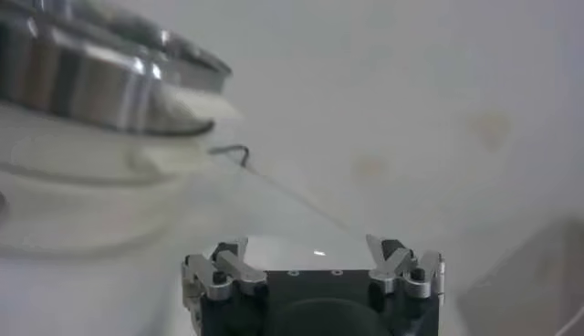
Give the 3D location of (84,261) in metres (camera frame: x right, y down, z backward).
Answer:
(-0.210, 0.092, -0.295)

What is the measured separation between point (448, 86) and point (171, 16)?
0.613m

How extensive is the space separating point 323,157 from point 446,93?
254mm

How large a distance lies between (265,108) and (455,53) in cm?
37.0

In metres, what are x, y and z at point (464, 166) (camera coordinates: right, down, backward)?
(0.302, -0.005, -0.532)

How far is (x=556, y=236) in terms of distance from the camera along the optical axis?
502 mm

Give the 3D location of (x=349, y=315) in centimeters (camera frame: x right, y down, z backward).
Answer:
(2.3, 6.1, -12.4)

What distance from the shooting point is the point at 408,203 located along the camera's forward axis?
576 mm

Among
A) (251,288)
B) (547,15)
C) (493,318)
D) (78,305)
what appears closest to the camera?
(251,288)

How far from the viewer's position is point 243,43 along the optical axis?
63.4 cm

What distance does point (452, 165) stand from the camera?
1.768 feet

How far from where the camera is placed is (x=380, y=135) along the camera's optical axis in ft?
1.880

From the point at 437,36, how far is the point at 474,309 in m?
0.512

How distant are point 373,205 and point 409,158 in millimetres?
116

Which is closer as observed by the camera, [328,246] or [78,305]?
[78,305]

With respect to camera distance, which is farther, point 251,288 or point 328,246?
point 328,246

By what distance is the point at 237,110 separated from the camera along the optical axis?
0.666 meters

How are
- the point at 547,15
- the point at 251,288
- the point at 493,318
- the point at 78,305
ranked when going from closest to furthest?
the point at 251,288, the point at 78,305, the point at 547,15, the point at 493,318

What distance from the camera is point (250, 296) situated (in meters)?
0.143

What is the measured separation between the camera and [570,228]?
1.619 ft

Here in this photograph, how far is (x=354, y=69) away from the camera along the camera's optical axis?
569mm

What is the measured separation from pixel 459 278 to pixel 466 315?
7.8cm

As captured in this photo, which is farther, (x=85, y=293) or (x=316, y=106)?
(x=316, y=106)
